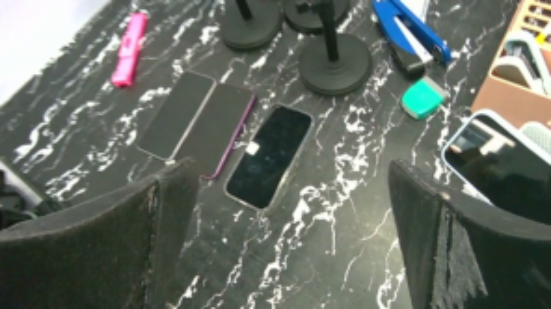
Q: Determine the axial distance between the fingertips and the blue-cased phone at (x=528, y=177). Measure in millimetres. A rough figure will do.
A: 81 millimetres
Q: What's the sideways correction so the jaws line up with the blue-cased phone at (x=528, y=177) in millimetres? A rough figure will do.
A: right by 213 millimetres
